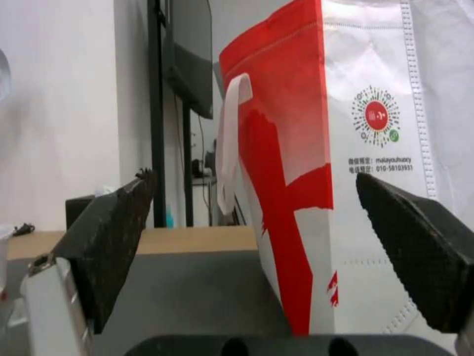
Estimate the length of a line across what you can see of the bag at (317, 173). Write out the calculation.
True size ≈ 22.2 cm
Edges: (217, 179), (432, 168)
Size in the image = √((432 − 217)² + (179 − 168)²) = 215 px
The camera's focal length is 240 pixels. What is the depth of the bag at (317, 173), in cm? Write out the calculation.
Distance = focal length × true size ÷ size in the image = 240 × 22.2 ÷ 215 = 24.8 cm
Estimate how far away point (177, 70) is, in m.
0.832
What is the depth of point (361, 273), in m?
0.216
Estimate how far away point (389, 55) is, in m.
0.232
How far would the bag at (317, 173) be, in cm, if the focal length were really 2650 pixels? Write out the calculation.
Distance = focal length × true size ÷ size in the image = 2650 × 22.2 ÷ 215 = 273.6 cm
